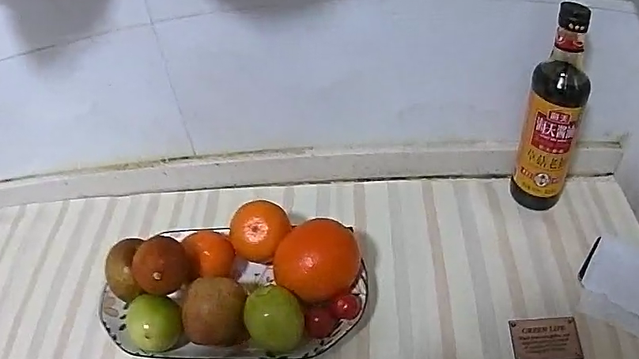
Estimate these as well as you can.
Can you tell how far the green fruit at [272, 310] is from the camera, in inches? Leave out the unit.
16.3
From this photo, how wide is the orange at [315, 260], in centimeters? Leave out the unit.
7.4
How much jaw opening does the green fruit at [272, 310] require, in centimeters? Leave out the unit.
5.0
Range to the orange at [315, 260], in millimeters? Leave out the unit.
430
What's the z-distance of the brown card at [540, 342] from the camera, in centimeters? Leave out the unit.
42.7
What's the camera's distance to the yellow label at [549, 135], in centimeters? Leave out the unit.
44.6
